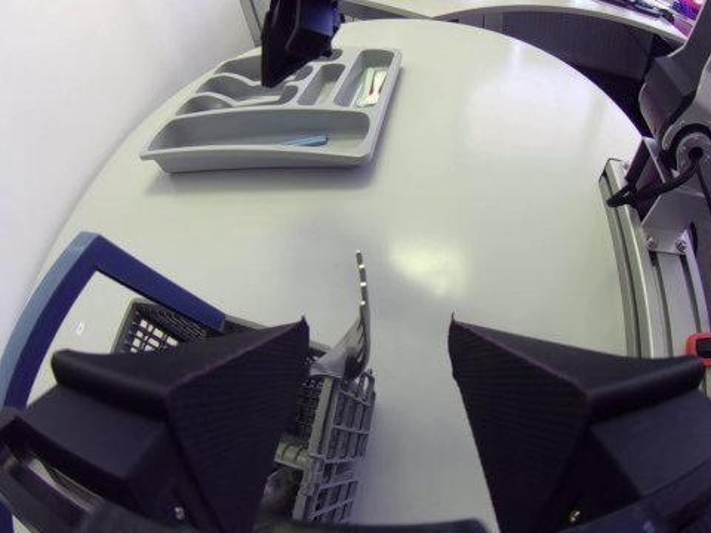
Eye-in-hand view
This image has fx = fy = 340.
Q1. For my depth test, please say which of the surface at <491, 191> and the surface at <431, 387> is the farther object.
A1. the surface at <491, 191>

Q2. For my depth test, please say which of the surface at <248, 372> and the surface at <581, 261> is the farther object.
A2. the surface at <581, 261>

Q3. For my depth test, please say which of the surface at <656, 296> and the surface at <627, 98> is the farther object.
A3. the surface at <627, 98>

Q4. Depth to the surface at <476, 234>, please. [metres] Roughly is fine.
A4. approx. 0.30 m

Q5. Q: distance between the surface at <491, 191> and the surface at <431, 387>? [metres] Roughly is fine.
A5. approx. 0.21 m

